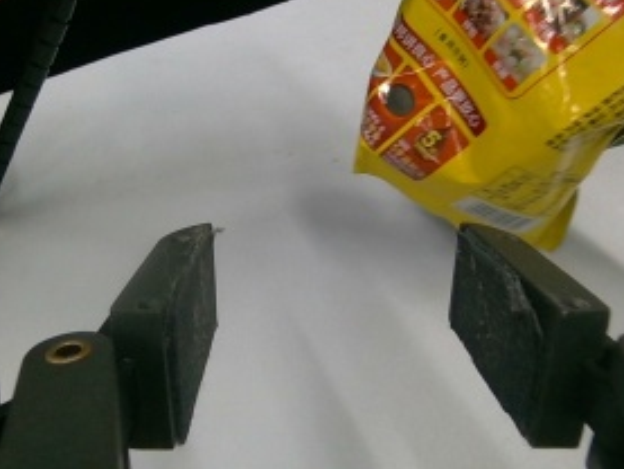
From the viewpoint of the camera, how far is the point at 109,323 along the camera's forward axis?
6.9 cm

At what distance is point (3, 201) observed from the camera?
10.97 inches

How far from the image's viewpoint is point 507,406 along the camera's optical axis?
3.25 inches

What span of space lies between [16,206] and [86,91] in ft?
0.380

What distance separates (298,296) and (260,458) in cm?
6.8

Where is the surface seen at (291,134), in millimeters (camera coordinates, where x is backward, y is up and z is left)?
(-288, 59, 12)

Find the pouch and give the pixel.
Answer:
(541,91)

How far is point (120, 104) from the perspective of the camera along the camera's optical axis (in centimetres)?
33.1

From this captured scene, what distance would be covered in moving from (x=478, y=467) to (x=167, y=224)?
0.577 feet

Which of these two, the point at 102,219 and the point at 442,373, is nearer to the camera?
the point at 442,373

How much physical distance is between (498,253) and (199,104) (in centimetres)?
27.1

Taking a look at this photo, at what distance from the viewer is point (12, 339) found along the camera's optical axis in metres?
0.212

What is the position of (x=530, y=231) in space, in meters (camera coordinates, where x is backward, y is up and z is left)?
(-0.182, 0.001, -0.080)

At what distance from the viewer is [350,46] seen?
348 millimetres

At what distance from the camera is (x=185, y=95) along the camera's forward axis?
32.8cm

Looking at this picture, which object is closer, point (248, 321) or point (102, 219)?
point (248, 321)

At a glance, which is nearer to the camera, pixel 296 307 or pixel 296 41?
pixel 296 307

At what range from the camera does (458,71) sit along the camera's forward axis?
0.149 m
